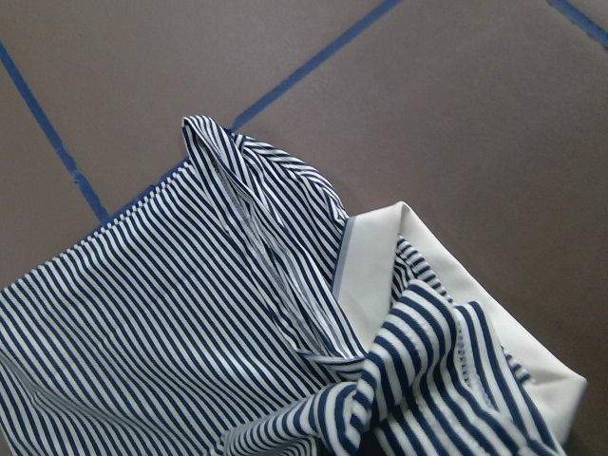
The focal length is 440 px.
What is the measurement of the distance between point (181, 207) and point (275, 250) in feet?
0.285

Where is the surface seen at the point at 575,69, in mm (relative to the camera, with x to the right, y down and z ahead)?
(202, -117, 327)

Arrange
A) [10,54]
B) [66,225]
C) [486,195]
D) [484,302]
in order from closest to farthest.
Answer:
[484,302] → [486,195] → [66,225] → [10,54]

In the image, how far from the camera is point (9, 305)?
1.157ft

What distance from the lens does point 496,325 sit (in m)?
0.283

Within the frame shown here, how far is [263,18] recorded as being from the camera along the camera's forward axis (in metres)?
0.392

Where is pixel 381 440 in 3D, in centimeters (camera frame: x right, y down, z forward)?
(3.2, 9.0, 18.5)

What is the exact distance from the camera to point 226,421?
30.1cm

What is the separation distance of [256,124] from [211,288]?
0.139 meters

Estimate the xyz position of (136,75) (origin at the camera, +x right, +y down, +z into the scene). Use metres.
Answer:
(-0.154, -0.138, 0.402)

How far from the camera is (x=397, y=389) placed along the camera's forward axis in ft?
0.594

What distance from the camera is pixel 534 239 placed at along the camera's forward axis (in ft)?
0.992

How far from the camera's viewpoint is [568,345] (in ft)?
0.925

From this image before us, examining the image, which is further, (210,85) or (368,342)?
(210,85)

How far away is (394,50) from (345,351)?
0.241 m

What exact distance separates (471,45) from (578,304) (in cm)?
21.0

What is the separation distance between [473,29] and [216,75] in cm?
21.7

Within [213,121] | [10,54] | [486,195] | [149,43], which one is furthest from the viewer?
[10,54]

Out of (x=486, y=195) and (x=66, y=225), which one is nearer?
(x=486, y=195)

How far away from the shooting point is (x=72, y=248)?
35.9cm

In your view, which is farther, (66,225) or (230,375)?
(66,225)

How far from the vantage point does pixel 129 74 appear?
40.3cm

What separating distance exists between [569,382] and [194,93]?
35.3cm
